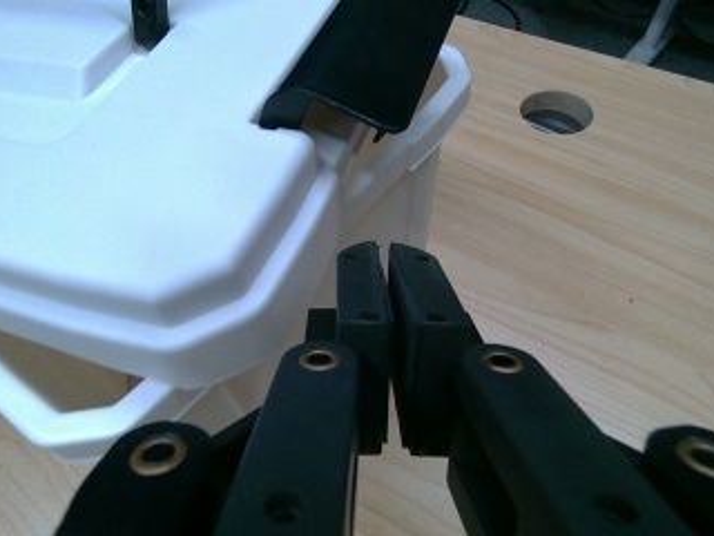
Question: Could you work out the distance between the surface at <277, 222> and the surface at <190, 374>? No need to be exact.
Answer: 4 cm

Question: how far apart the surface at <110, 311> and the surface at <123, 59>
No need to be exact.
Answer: 9 cm

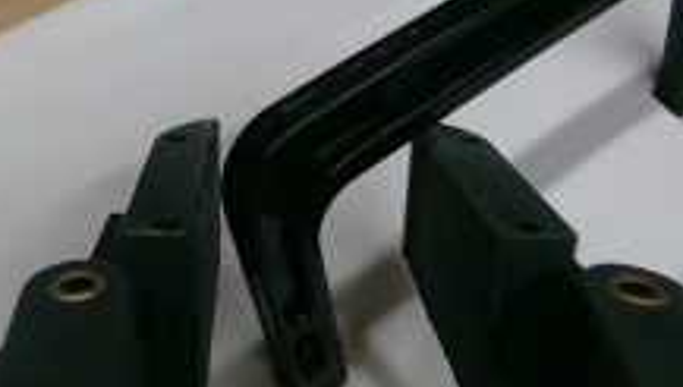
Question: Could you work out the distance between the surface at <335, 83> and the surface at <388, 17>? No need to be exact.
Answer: 6 cm

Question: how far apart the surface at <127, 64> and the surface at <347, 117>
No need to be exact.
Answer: 6 cm

